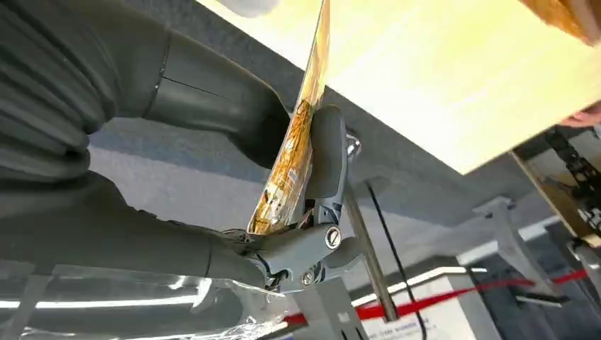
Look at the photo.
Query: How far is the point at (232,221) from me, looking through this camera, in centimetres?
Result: Approximately 224.6 cm.
